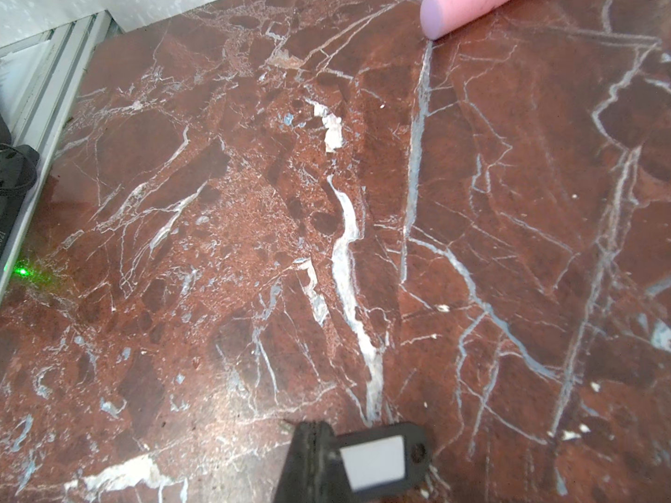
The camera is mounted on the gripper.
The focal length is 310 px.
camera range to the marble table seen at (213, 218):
0.193 metres.
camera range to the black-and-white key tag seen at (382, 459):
0.113 metres.
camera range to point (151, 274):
0.182 metres.
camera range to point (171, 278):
0.178 metres.
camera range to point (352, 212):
0.179 metres.
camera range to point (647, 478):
0.114 metres.
